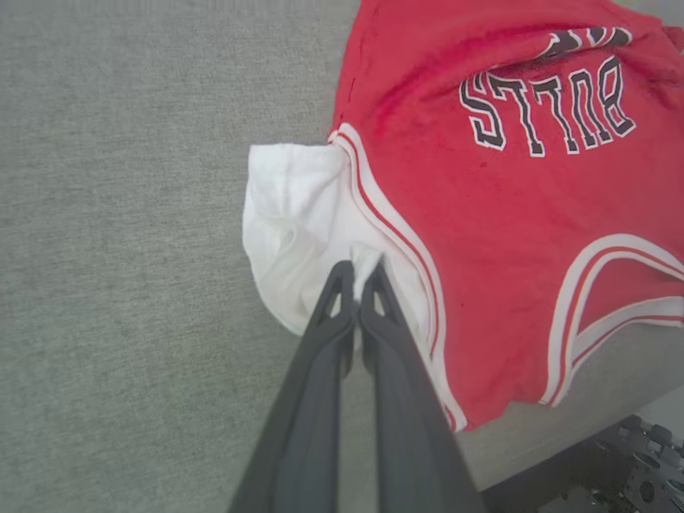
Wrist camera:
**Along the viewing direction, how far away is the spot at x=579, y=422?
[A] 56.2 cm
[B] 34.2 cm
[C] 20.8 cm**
[C] 20.8 cm

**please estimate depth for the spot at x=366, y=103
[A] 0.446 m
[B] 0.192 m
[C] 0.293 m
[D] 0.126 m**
[B] 0.192 m

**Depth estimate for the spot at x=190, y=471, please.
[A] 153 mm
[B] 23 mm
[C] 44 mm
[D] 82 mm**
[A] 153 mm

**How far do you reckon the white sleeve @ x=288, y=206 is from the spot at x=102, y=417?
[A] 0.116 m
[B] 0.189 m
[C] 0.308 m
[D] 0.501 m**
[A] 0.116 m

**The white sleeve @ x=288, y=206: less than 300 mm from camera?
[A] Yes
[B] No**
[A] Yes

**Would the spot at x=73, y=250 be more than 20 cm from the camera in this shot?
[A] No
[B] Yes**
[A] No

